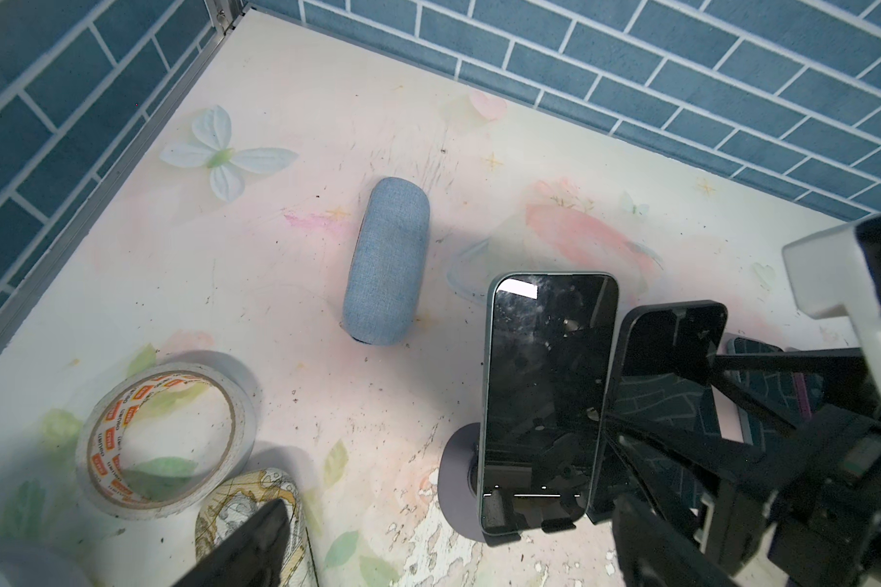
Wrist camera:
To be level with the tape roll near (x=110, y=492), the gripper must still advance 78 millimetres.
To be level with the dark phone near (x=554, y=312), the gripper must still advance 90 millimetres.
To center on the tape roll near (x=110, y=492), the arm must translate left.
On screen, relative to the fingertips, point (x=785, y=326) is higher.
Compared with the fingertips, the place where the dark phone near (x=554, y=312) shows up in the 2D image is higher.
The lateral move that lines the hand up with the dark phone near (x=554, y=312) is 56 millimetres right.
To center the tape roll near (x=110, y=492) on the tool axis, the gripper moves 206 millimetres left and 90 millimetres down.
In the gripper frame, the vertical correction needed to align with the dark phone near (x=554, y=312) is 16 millimetres up.
